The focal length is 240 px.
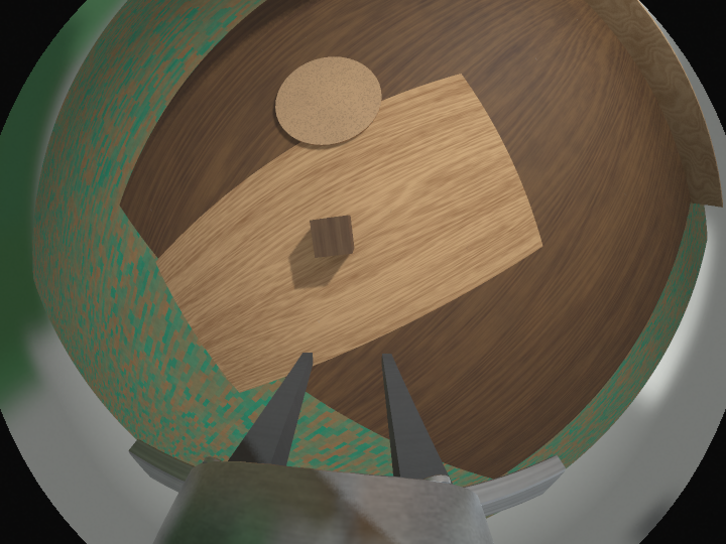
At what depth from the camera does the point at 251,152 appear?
0.201m

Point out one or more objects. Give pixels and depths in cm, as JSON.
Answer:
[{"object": "coaster", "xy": [328, 101], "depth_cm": 18.5}, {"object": "block", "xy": [332, 236], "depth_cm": 18.9}]

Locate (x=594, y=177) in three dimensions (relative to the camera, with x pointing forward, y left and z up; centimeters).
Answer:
(19.1, -29.9, 12.2)

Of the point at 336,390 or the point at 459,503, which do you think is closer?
the point at 459,503

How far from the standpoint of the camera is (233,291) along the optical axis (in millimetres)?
235

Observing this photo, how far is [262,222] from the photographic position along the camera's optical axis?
0.217m

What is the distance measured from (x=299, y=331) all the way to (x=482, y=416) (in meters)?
0.279

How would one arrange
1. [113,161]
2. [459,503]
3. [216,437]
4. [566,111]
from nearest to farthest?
[459,503] → [566,111] → [113,161] → [216,437]

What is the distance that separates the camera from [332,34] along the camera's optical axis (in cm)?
16.7

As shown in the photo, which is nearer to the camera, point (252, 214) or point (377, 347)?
point (252, 214)

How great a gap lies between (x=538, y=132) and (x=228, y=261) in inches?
14.52

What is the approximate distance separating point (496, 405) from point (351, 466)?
6.364 feet

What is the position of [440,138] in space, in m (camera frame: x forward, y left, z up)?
(0.195, -0.072, 0.126)

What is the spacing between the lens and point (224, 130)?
19.4cm

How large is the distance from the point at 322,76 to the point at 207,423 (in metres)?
2.404

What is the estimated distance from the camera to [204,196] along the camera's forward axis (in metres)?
0.211

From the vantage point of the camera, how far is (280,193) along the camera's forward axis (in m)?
0.211

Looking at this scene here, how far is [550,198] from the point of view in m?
0.203
